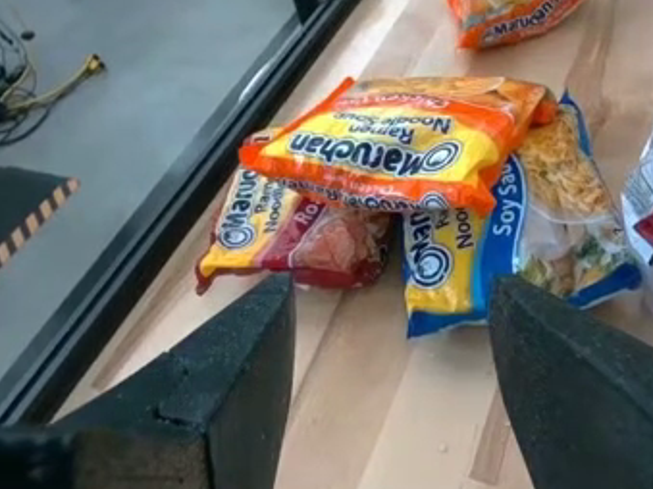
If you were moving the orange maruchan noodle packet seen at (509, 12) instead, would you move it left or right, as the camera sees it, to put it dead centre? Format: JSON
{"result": "left"}
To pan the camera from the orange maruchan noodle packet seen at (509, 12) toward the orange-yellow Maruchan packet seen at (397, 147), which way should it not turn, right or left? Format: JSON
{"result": "right"}
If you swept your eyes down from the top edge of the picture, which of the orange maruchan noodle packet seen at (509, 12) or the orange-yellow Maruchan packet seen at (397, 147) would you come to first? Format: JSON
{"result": "the orange maruchan noodle packet"}
